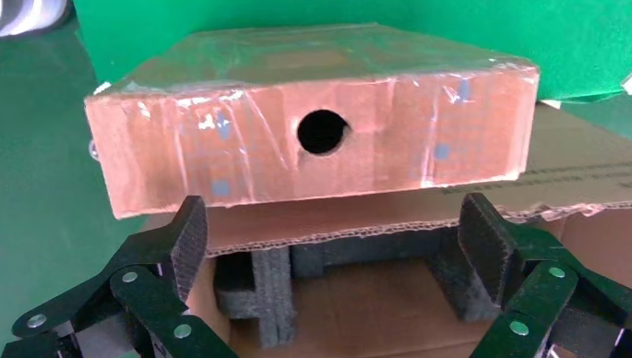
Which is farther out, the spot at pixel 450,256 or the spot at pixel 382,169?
The spot at pixel 450,256
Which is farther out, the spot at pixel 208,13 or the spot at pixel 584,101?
The spot at pixel 584,101
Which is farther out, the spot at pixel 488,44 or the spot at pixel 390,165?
The spot at pixel 488,44
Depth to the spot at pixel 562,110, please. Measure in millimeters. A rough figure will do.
432 mm
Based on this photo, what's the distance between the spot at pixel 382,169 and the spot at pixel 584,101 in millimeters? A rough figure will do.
359 mm
